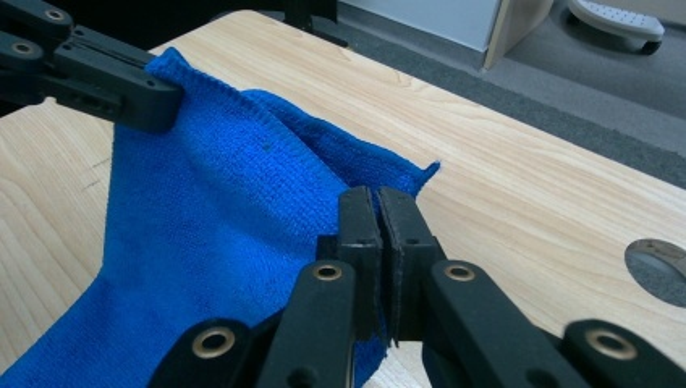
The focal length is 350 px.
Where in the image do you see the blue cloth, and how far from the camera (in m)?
(219, 225), 0.146 m

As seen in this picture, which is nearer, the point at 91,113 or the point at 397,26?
the point at 91,113

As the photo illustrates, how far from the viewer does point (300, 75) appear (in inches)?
15.40

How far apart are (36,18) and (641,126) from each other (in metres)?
1.484

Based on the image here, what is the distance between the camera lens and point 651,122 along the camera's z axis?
114.3cm

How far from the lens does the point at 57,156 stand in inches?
12.77

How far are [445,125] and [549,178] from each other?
99mm

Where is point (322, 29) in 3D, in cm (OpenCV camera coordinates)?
(-8.9, -74.4, 159.3)

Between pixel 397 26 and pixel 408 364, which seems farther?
pixel 397 26

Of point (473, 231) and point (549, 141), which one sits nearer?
point (473, 231)

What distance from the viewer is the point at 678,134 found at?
3.607ft

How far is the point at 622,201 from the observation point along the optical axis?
266 mm

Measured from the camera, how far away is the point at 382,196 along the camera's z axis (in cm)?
9.9

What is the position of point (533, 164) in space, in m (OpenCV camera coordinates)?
(0.160, -0.025, 0.294)

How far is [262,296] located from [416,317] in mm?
56

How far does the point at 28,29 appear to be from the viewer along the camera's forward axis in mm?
126

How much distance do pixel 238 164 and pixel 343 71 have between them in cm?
29.1

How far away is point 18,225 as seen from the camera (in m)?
0.275
